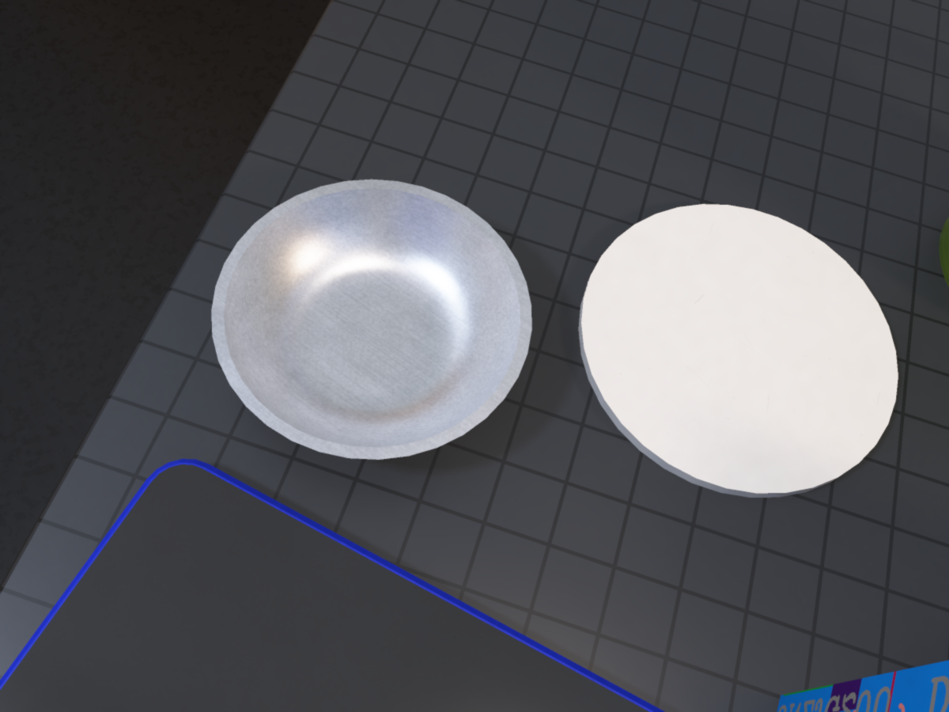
What's the z-distance of the bowl near (371, 319) from the camera?
A: 23.8 centimetres B: 43.6 centimetres C: 146.6 centimetres D: 80.0 centimetres
A: 23.8 centimetres
Could you estimate how far the spot at (857, 362) is from the camera?
A: 57.4 centimetres B: 24.7 centimetres C: 37.7 centimetres
B: 24.7 centimetres
Looking at this photo, what's the depth of the coaster near (738, 350)?
A: 72.2 centimetres B: 24.5 centimetres C: 123.8 centimetres D: 42.1 centimetres
B: 24.5 centimetres
Quick one: the spot at (913, 690) nearer the lens than the spot at (385, 651)?
A: Yes B: No
A: Yes
The spot at (295, 282): more than 20 centimetres from the lens or not?
A: No B: Yes
B: Yes
does the spot at (156, 493) sit further than 9 centimetres away from the lens
A: Yes B: No
A: Yes
